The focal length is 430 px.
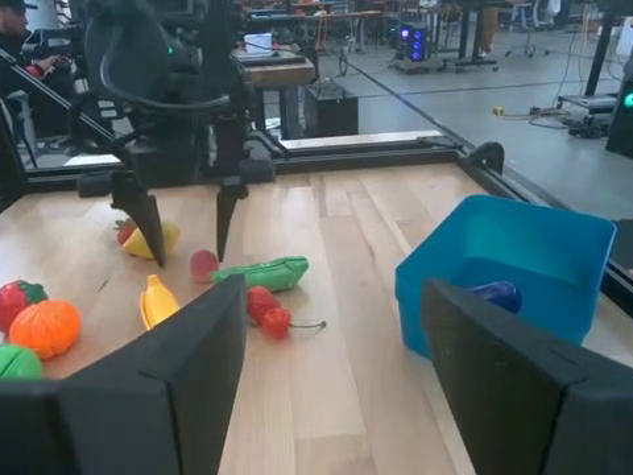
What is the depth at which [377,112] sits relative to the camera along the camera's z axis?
403.8 cm

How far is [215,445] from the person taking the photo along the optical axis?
0.258 ft

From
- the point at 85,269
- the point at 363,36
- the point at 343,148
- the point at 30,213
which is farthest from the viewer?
the point at 363,36

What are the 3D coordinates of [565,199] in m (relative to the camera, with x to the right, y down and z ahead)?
(1.443, -0.218, 2.557)

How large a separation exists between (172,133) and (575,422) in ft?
1.12

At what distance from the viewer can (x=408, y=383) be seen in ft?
1.06

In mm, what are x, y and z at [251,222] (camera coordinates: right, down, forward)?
(-86, -20, 561)

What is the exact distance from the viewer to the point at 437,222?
0.54 metres

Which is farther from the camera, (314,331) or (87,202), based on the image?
(87,202)

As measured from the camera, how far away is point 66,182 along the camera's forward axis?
0.69 metres

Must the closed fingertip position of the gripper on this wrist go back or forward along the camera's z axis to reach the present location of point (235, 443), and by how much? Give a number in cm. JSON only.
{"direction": "forward", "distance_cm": 16.8}

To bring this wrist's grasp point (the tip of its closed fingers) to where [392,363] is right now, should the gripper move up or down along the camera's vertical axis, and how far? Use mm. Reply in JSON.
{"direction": "down", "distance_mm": 81}

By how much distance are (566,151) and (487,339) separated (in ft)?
12.41

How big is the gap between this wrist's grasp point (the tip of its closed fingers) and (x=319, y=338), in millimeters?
265

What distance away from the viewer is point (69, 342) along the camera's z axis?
1.145 ft

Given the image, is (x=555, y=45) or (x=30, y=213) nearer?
(x=30, y=213)

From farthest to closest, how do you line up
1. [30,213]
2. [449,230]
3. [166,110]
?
[30,213] → [449,230] → [166,110]

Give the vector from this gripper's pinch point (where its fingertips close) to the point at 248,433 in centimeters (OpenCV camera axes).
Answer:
(-5.0, 11.3, 17.5)

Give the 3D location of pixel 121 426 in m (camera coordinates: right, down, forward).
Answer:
(-0.019, 0.019, 0.042)

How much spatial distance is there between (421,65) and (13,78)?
5.16 meters

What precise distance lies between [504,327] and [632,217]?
280.2 cm

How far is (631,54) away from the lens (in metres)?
3.61

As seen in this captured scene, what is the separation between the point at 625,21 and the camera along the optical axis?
3727 millimetres

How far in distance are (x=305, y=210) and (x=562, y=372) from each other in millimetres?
528

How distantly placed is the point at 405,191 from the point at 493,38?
221.09 inches

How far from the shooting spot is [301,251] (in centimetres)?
49.1

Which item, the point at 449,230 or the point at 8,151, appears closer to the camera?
the point at 449,230
